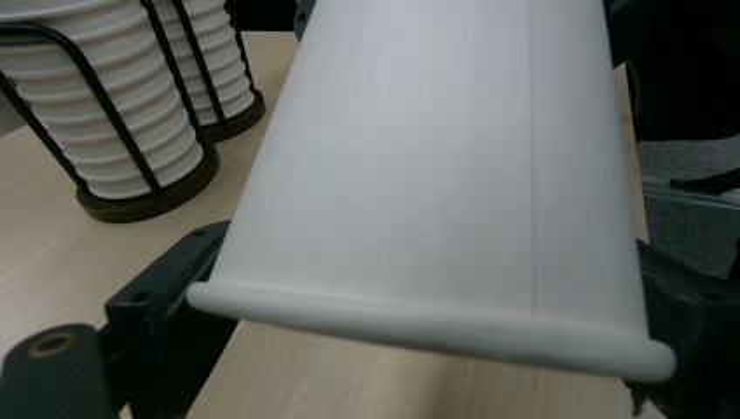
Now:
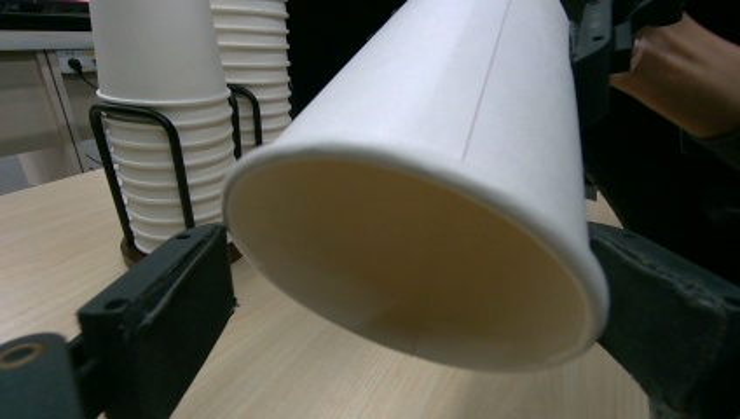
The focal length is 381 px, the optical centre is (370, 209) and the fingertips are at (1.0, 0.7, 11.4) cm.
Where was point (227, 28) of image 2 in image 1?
out of view
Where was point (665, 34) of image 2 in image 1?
out of view
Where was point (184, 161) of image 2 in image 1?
[103, 85]
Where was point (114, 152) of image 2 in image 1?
[21, 90]
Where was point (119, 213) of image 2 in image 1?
[60, 162]
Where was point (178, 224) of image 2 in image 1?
[126, 161]
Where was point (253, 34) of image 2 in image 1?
out of view
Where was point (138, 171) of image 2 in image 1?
[55, 107]
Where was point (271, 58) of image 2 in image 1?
out of view
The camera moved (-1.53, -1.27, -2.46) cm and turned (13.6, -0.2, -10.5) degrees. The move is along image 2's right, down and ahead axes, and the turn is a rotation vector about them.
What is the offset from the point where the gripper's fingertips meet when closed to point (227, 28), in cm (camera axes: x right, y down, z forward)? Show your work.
In image 1: out of view, so can't triangulate
Depth ≈ 28.3 cm
Right of the camera ≈ -10.7 cm
Down from the camera ≈ -13.6 cm
From the fingertips = (right, down, depth) - fingertips = (-10.7, -13.6, 28.3) - (1.0, 0.7, 11.4) = (-11.7, -14.3, 16.9) cm
Would closing now pinch that exact spot? no
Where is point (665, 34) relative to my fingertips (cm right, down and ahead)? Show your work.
In image 1: out of view, so can't triangulate
Depth ≈ 18.1 cm
Right of the camera ≈ 14.2 cm
Down from the camera ≈ -8.4 cm
From the fingertips = (right, down, depth) - fingertips = (14.2, -8.4, 18.1) - (1.0, 0.7, 11.4) = (13.2, -9.1, 6.7) cm
Would closing now pinch that exact spot? no
